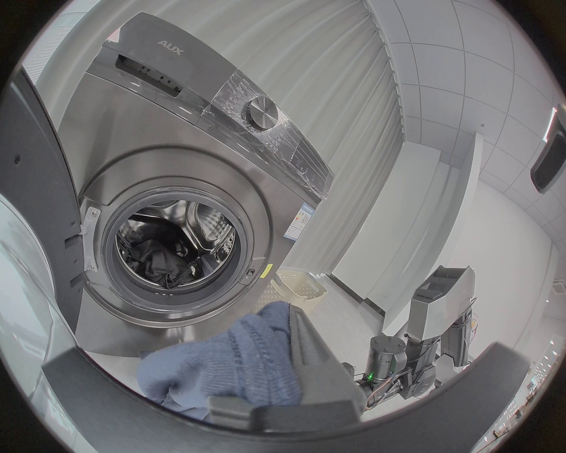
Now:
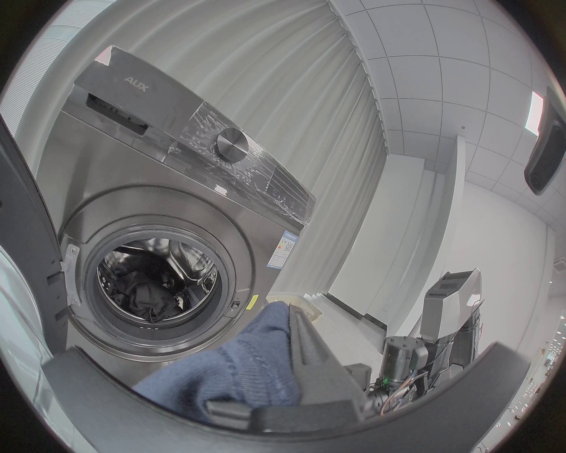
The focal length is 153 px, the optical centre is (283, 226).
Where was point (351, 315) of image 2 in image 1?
[352, 298]
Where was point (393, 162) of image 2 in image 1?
[409, 150]
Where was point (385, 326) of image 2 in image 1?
[383, 313]
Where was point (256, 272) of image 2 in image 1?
[272, 241]
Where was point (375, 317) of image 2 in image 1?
[375, 302]
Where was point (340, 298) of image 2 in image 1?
[342, 280]
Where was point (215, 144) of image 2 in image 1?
[247, 111]
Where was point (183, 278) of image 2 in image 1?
[197, 247]
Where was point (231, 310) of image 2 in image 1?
[246, 277]
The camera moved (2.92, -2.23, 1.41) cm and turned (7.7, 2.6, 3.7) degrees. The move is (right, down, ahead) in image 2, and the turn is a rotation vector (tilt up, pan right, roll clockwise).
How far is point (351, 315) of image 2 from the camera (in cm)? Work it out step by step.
Match in image 1: (352, 298)
Lens distortion: too large to triangulate
Estimated depth ≈ 203.9 cm
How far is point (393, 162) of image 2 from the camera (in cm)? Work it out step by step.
Match in image 1: (409, 150)
Lens distortion: too large to triangulate
Estimated depth ≈ 229.2 cm
